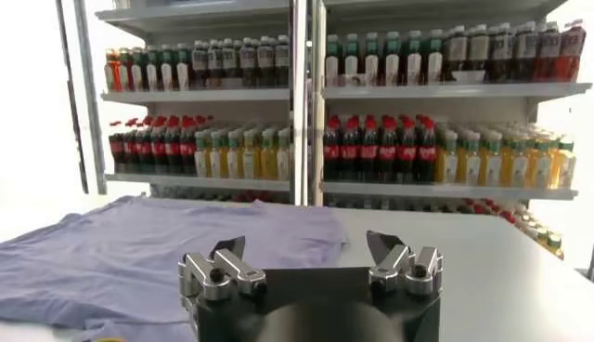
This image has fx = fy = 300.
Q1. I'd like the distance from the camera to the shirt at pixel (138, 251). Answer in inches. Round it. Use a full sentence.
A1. The camera is separated from the shirt at pixel (138, 251) by 20 inches.

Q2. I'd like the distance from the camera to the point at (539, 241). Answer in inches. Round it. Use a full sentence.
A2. The camera is separated from the point at (539, 241) by 41 inches.

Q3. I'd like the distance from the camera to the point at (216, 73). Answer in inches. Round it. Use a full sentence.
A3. The camera is separated from the point at (216, 73) by 49 inches.

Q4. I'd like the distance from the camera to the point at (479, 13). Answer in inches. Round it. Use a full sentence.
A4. The camera is separated from the point at (479, 13) by 50 inches.

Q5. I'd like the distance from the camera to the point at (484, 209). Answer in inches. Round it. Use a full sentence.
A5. The camera is separated from the point at (484, 209) by 47 inches.

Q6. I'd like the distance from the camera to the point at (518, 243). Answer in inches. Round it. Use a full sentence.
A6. The camera is separated from the point at (518, 243) by 20 inches.

